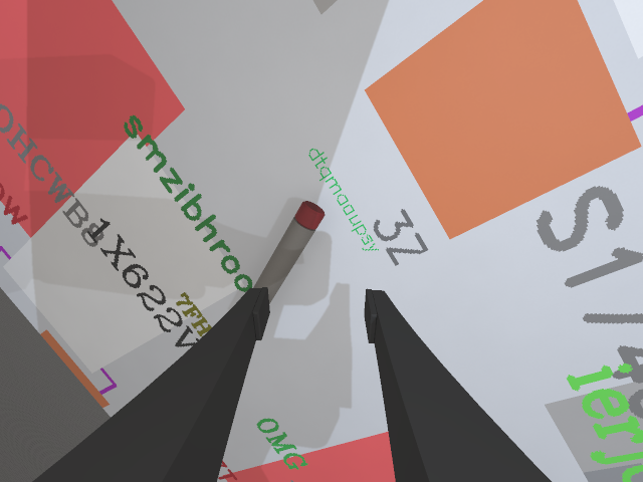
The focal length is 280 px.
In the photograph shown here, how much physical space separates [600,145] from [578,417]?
0.448 feet

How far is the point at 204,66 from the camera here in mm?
138

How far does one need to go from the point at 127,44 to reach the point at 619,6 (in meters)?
0.208

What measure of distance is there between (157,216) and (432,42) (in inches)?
6.58

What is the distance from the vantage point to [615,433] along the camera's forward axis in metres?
0.145

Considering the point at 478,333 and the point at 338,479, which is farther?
the point at 338,479

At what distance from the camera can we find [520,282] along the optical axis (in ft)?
0.440

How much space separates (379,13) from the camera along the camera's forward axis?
11.6cm

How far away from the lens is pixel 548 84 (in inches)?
4.34

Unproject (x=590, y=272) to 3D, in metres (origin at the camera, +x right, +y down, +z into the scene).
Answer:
(0.120, 0.014, 0.126)

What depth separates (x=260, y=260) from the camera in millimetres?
163

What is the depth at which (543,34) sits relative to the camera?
0.348 feet

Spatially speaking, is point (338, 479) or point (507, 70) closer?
point (507, 70)

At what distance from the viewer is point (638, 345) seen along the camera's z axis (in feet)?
0.429

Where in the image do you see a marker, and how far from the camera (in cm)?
[290,247], 14.2 cm

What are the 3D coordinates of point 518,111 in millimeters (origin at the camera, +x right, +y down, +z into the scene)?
(80, -52, 115)

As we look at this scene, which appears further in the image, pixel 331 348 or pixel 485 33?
pixel 331 348

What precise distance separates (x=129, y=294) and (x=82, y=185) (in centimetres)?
7.6
